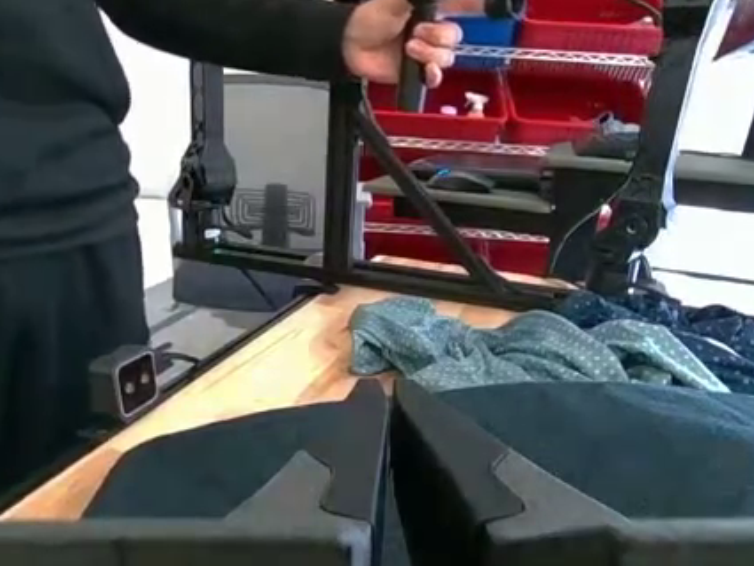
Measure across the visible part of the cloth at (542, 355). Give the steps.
Physical span ≈ 28.2 cm
Endpoints: (354, 336), (710, 373)
Span in pixels = √((710 - 354)² + (373 - 336)²) = 358 px
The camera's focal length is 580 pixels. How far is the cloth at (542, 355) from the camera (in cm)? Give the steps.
Depth = focal length · physical span / span in pixels = 580 · 28.2 / 358 = 45.7 cm
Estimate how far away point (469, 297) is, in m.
0.776
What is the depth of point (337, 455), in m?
0.073
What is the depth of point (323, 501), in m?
0.062
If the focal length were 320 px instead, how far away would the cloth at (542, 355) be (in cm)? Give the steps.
Depth = focal length · physical span / span in pixels = 320 · 28.2 / 358 = 25.2 cm
